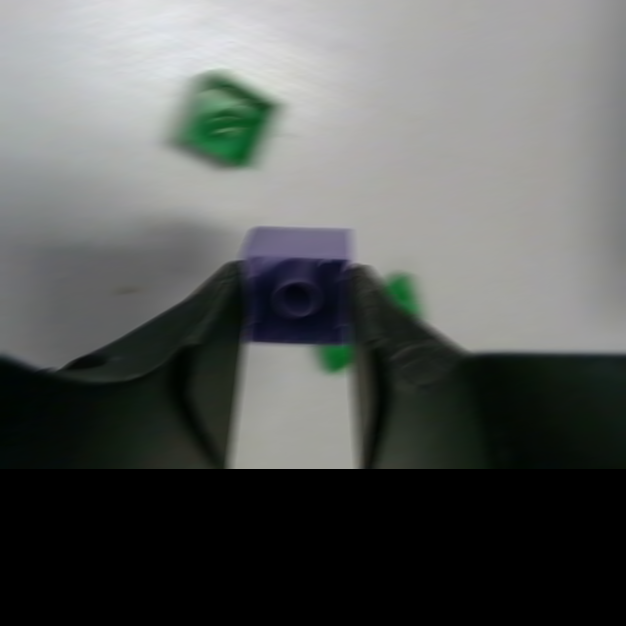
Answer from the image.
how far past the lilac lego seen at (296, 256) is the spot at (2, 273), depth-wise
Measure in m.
Looks like 0.064 m.
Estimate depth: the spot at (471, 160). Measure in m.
It's 0.288 m away.
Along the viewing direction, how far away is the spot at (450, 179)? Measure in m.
The spot at (450, 179) sits about 0.285 m away.
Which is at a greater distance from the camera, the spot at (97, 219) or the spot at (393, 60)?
My answer is the spot at (393, 60).
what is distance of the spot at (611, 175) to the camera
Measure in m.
Looks like 0.344 m.
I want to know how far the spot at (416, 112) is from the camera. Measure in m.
Depth: 0.266 m.
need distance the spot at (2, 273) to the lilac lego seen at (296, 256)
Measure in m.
Around 0.141 m.
